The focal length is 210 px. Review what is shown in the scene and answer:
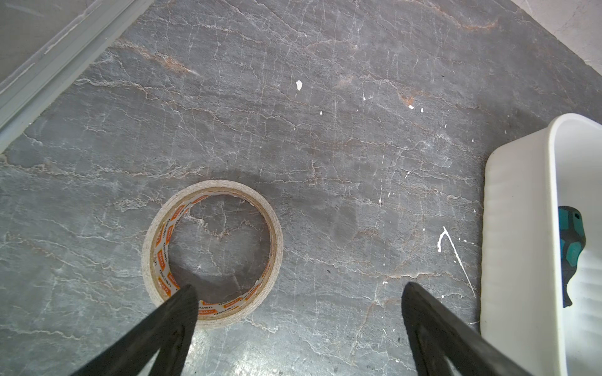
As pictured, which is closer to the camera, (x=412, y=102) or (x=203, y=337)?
(x=203, y=337)

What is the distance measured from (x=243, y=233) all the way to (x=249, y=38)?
17.7 cm

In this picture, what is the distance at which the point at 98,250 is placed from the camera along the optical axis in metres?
0.151

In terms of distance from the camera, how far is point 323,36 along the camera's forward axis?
0.750 ft

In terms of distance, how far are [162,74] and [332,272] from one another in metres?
0.220

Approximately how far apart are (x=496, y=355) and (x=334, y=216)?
0.453ft

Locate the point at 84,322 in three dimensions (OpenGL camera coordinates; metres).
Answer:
(-0.146, -0.088, -0.142)

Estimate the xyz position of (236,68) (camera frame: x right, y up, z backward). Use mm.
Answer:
(-60, 102, -200)

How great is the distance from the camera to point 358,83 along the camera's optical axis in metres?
0.226

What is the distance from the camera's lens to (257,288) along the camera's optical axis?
0.151 metres

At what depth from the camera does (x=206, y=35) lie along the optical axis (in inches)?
7.88

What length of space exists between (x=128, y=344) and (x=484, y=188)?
315mm

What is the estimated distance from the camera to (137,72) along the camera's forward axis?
0.592 feet

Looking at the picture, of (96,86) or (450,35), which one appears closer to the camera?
(96,86)

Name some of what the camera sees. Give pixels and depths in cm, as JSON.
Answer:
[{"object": "bin", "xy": [517, 228], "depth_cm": 18.8}]

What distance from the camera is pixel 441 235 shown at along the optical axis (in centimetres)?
21.3

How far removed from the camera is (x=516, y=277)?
179 mm
